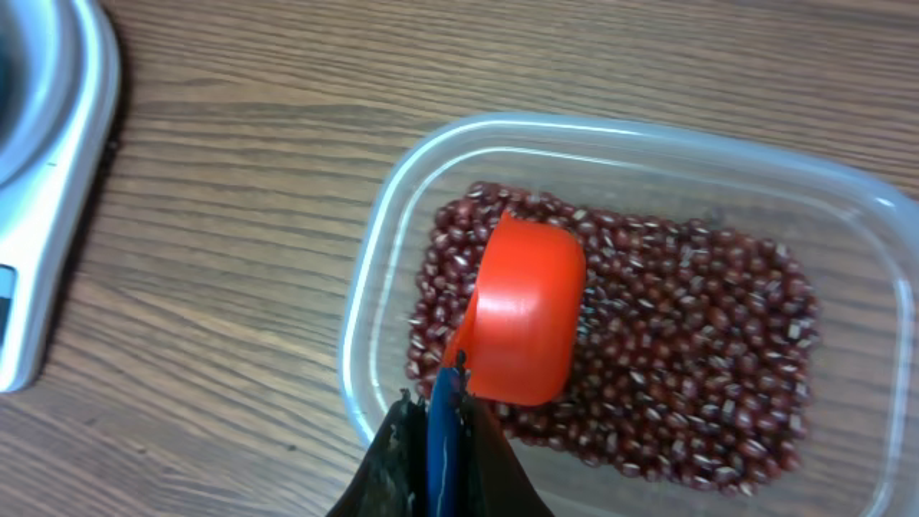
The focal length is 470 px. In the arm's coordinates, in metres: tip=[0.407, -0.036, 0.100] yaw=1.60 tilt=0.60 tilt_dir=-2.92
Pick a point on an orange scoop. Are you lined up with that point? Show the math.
Orange scoop: pixel (514, 332)
Spot straight below the gripper: (489, 376)
Gap right in the picture ~ 0.013 m
Gap up in the picture ~ 0.020 m
Picture right, in the arm's axes = (cos(yaw), sin(yaw)) = (cos(1.60), sin(1.60)) = (-0.029, 1.000)
Picture up, in the arm's axes = (-sin(yaw), cos(yaw)) = (-1.000, -0.029)
Move = gap right * picture right + gap up * picture up = 0.013 * (-0.029, 1.000) + 0.020 * (-1.000, -0.029) = (-0.020, 0.012) m
Target = tip + move = (0.407, -0.036) + (-0.020, 0.012) = (0.387, -0.024) m
Length of the move = sqrt((-0.020)**2 + 0.012**2) = 0.023 m
Lined up (within 0.02 m)? 0.023 >= 0.02, so no
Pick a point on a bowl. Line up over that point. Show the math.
Bowl: pixel (633, 167)
Spot straight below the gripper: (489, 376)
Gap right in the picture ~ 0.049 m
Gap up in the picture ~ 0.069 m
Picture right, in the arm's axes = (cos(yaw), sin(yaw)) = (cos(1.60), sin(1.60)) = (-0.029, 1.000)
Picture up, in the arm's axes = (-sin(yaw), cos(yaw)) = (-1.000, -0.029)
Move = gap right * picture right + gap up * picture up = 0.049 * (-0.029, 1.000) + 0.069 * (-1.000, -0.029) = (-0.070, 0.047) m
Target = tip + move = (0.407, -0.036) + (-0.070, 0.047) = (0.337, 0.011) m
Length of the move = sqrt((-0.070)**2 + 0.047**2) = 0.084 m
Already lined up (within 0.02 m)? 0.084 >= 0.02, so no
